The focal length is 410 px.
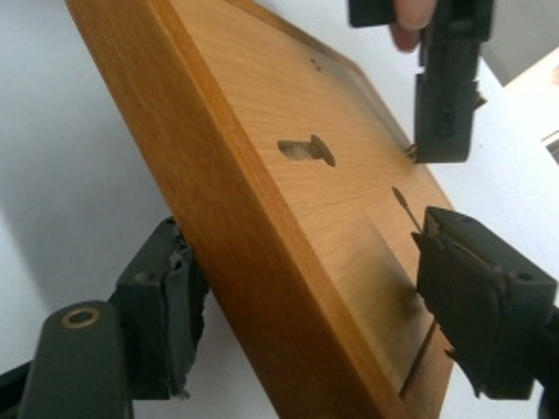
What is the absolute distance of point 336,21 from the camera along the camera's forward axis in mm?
283

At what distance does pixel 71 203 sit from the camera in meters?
0.130

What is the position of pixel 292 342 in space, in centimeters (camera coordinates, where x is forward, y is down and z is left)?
(6.9, 2.2, -0.2)

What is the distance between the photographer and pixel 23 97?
5.40 inches

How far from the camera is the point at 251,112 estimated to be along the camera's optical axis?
3.26 inches

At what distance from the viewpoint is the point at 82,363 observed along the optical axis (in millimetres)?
54

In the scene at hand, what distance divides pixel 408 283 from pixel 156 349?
0.062 m

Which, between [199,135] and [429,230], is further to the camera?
[429,230]

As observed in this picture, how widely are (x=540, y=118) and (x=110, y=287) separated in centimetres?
327.1

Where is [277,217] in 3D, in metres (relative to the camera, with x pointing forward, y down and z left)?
(0.070, 0.001, 0.000)

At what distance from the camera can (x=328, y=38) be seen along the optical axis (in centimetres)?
26.7

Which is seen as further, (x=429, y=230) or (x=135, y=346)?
(x=429, y=230)

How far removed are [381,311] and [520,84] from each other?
2068mm

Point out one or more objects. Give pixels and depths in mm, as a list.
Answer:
- board (287, 207): 74 mm

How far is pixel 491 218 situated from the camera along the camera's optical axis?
0.276 meters

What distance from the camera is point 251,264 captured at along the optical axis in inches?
2.79

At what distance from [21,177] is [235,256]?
0.297ft
